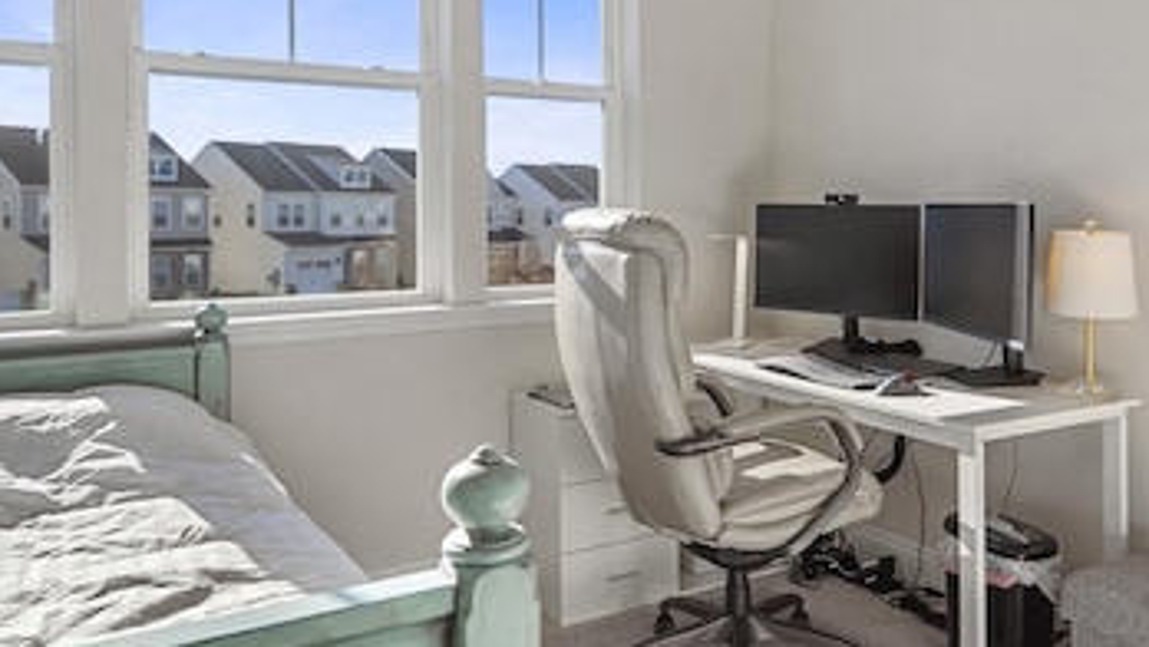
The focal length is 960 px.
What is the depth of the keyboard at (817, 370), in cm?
277.5
